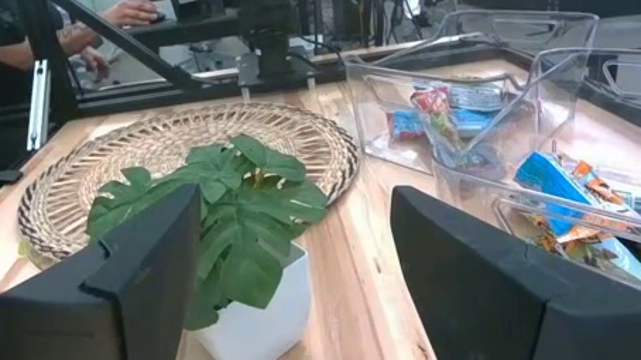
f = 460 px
Prompt: The potted plant at (247, 170) is to the right of the end effector, true?
[A] Yes
[B] No
Response: [B] No

Prompt: How far from the camera would you say the potted plant at (247, 170) is?
[A] 6 inches
[B] 10 inches
[C] 27 inches
[D] 16 inches
Response: [B] 10 inches

